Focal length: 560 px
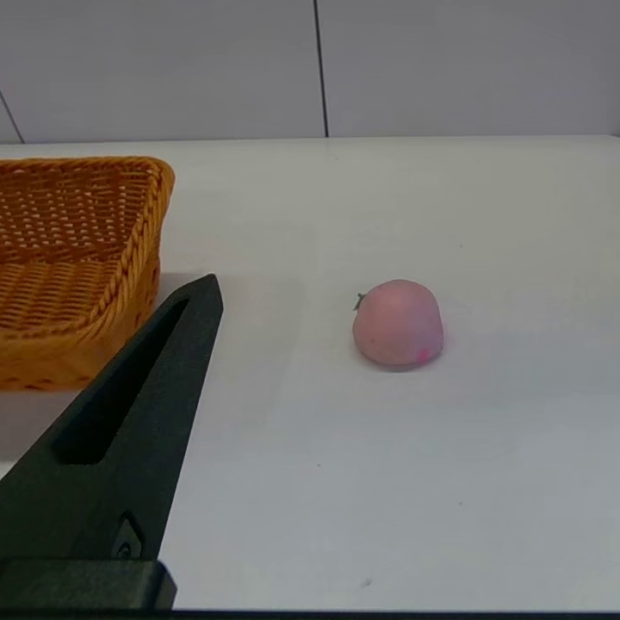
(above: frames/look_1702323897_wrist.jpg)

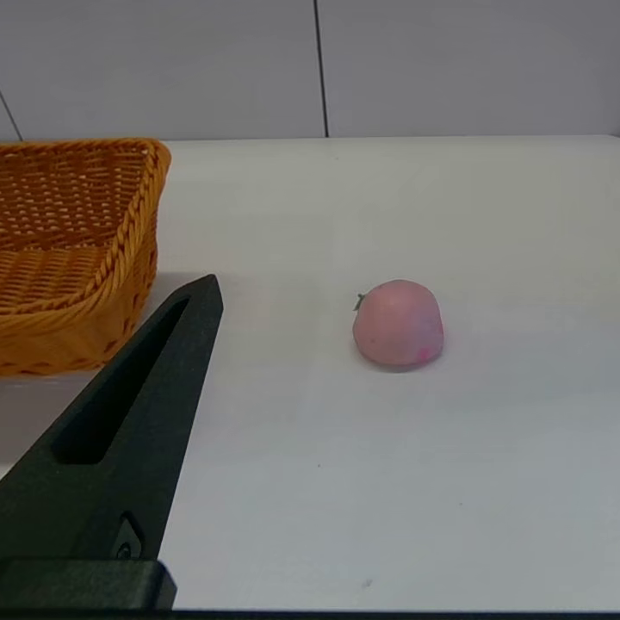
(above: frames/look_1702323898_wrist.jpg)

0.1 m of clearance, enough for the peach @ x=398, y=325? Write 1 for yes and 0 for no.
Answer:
1
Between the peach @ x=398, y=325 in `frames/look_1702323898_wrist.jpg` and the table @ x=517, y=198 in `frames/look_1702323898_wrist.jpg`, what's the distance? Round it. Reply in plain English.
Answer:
It comes to 0.27 m.
